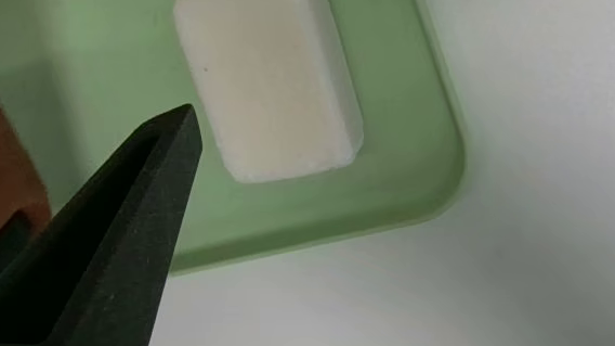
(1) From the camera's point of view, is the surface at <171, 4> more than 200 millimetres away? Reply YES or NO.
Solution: YES
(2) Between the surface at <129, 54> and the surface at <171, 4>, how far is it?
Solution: The distance is about 3.4 centimetres.
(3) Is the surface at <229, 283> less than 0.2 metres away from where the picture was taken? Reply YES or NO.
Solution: NO
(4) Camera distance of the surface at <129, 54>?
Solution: About 33.7 centimetres.
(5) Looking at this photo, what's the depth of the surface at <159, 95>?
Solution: I'd say 34.0 centimetres.
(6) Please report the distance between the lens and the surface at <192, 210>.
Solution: Depth: 36.1 centimetres.
